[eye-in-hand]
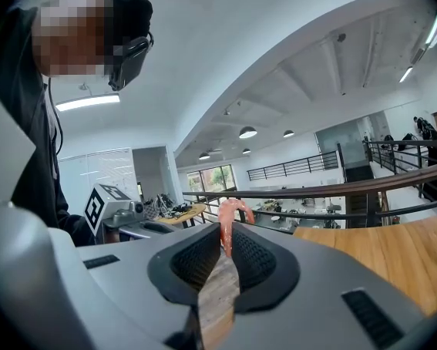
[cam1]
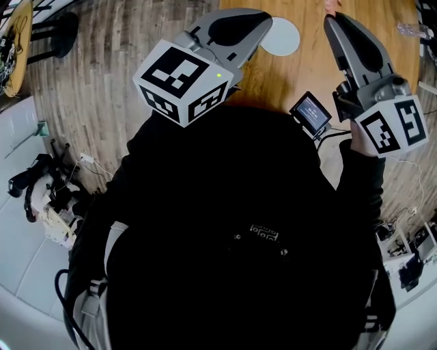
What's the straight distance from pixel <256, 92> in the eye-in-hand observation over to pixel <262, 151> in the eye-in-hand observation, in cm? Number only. 358
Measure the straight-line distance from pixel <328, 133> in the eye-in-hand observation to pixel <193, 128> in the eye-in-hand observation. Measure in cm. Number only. 531
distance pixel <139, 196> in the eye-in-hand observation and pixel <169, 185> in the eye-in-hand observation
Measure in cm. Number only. 83
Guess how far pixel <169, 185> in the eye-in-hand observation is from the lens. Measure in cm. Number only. 286
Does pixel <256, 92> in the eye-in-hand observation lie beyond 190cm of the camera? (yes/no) yes
